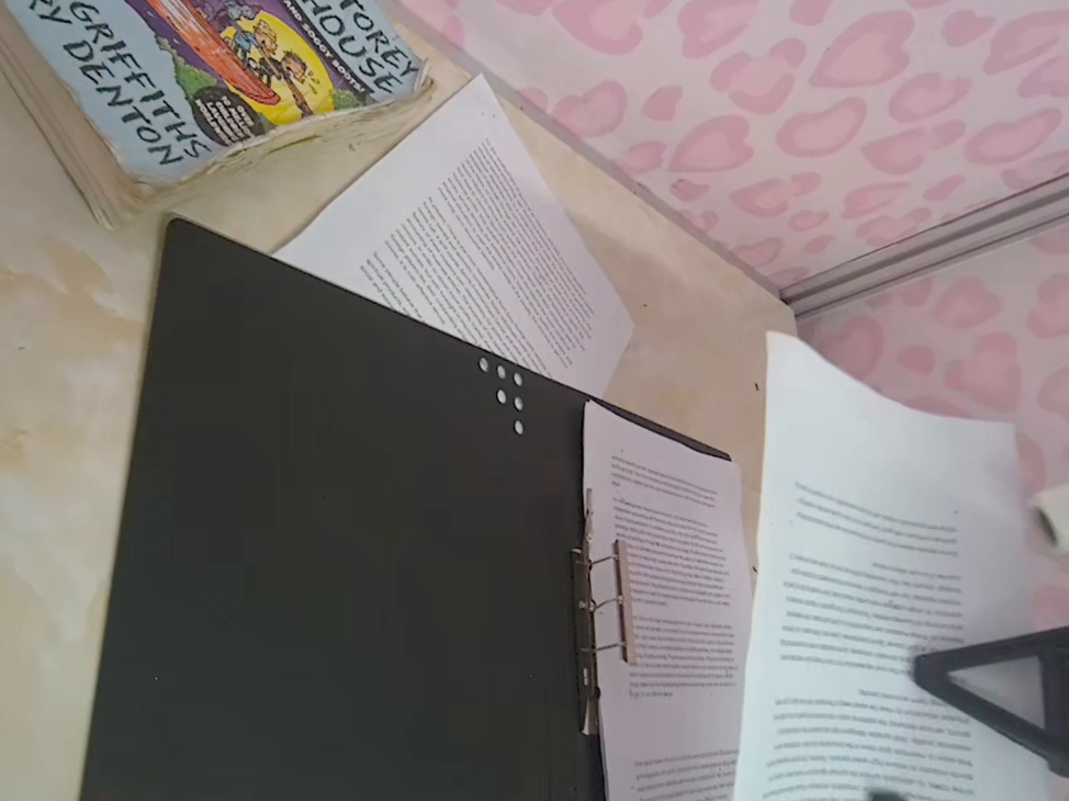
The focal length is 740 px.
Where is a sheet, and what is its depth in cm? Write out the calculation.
Position in the image: (447, 234)
Edge pixels: (378, 164), (575, 388)
Apparent span = sqrt((575 - 378)^2 + (388 - 164)^2) = 298 px
True span: about 18.7 cm
Depth = focal length * true span / apparent span = 740 * 18.7 / 298 = 46.4 cm
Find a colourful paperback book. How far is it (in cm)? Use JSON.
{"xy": [183, 27], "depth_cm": 31.9}
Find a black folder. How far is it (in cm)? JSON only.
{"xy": [351, 759], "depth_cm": 31.6}
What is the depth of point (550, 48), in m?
0.541
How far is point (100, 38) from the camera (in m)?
0.289
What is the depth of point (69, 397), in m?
0.274
